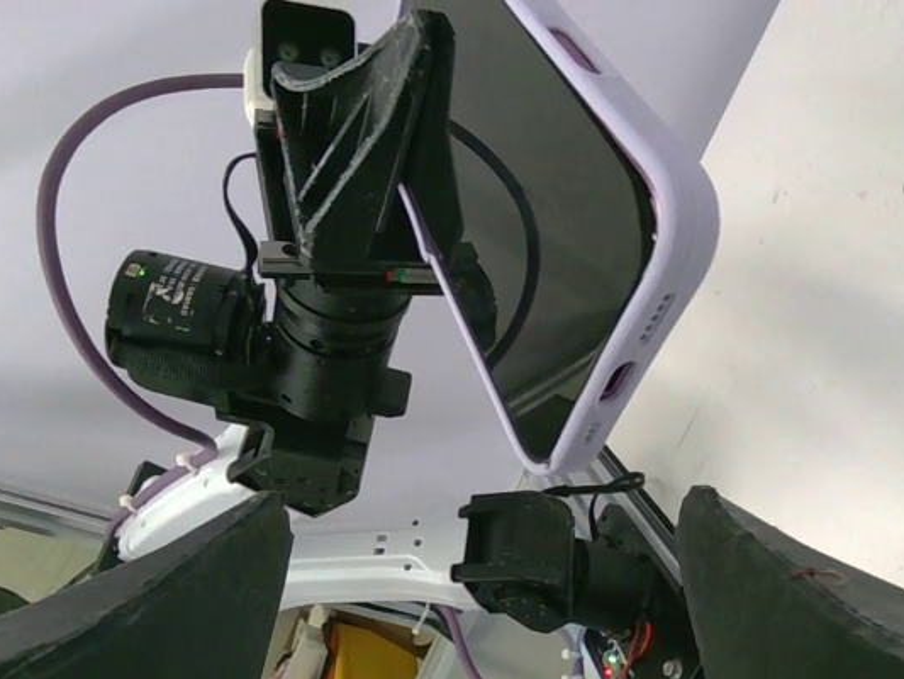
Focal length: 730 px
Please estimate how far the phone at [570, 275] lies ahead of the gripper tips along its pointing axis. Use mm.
30
